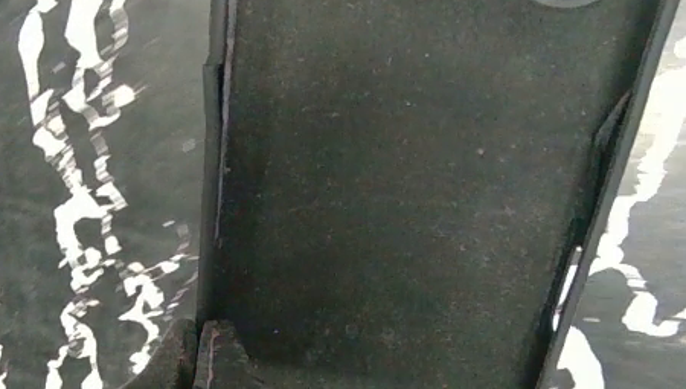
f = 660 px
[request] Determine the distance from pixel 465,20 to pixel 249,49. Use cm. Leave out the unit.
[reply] 4.7
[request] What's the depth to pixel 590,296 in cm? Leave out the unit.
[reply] 17.3
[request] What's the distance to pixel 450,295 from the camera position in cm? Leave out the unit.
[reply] 16.8
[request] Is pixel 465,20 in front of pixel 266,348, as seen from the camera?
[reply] yes
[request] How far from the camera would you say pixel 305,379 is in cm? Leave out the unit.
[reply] 18.2
